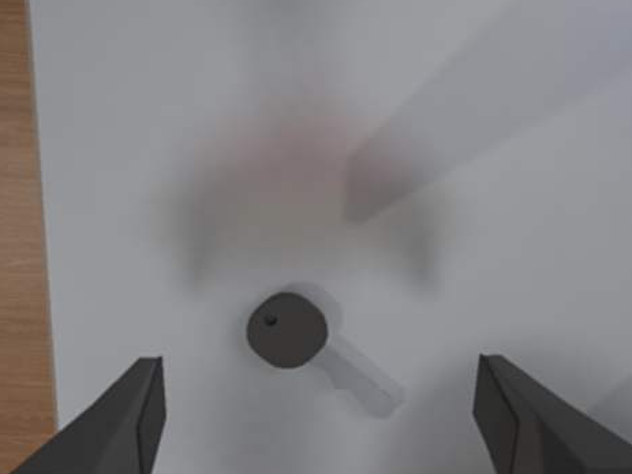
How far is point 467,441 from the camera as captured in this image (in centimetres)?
20.4

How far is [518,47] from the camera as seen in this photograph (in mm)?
160

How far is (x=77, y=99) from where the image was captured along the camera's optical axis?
159 mm

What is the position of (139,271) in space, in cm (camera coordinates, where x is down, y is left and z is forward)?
(1.0, 4.9, 17.7)

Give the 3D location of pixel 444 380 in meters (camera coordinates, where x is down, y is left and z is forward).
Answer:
(0.043, -0.039, 0.195)

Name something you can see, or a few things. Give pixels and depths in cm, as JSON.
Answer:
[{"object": "key", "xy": [309, 346], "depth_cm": 18.5}]

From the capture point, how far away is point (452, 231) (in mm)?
178

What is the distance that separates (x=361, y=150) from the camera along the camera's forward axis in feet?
0.55

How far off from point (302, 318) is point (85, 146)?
0.08 m

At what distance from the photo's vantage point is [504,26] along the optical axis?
15.8 centimetres

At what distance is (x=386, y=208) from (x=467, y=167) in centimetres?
2.4

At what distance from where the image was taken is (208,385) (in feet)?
0.63

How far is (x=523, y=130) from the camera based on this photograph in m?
0.17

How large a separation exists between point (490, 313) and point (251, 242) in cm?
7.3

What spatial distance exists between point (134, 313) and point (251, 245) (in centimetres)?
4.0
